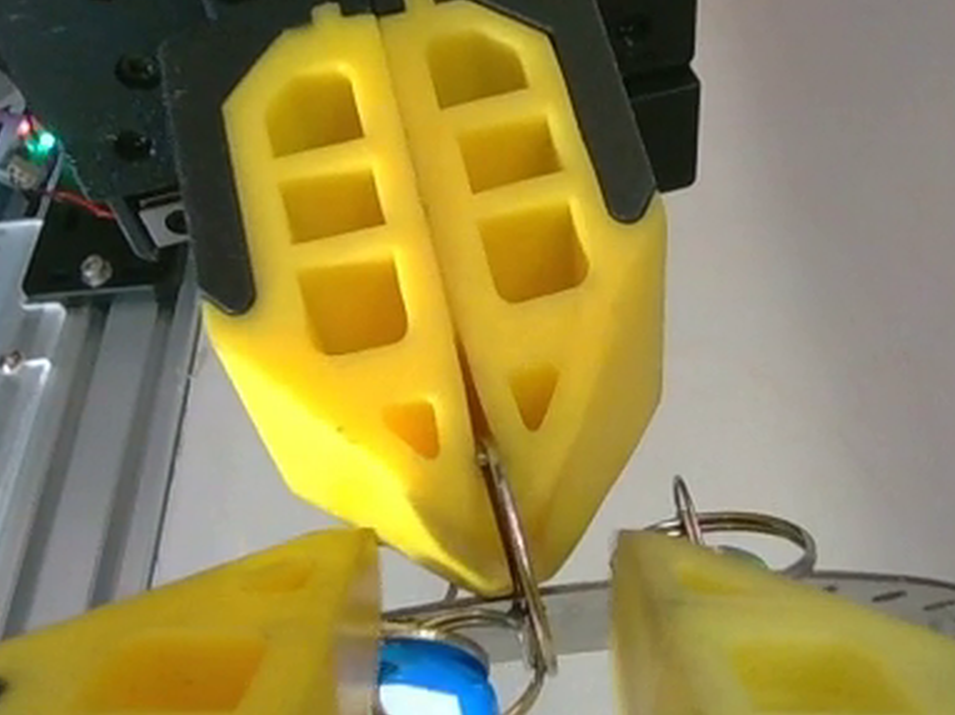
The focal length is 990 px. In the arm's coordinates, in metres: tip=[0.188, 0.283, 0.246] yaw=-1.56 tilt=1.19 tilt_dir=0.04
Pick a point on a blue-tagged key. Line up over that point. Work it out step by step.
Blue-tagged key: pixel (433, 686)
Spot straight below the gripper: (496, 575)
Gap right in the picture ≈ -0.009 m
Gap up in the picture ≈ -0.003 m
Picture right, in the arm's axes = (cos(yaw), sin(yaw)) = (cos(-1.56), sin(-1.56)) = (0.011, -1.000)
Picture up, in the arm's axes = (-sin(yaw), cos(yaw)) = (1.000, 0.011)
Move = gap right · picture right + gap up · picture up = -0.009 · (0.011, -1.000) + (-0.003) · (1.000, 0.011) = (-0.003, 0.009) m
Goal = tip + move = (0.188, 0.283) + (-0.003, 0.009) = (0.185, 0.292) m
Distance to move = √((-0.003)² + 0.009²) = 0.009 m
Lined up before moving (within 0.02 m)? 0.009 < 0.02, so yes
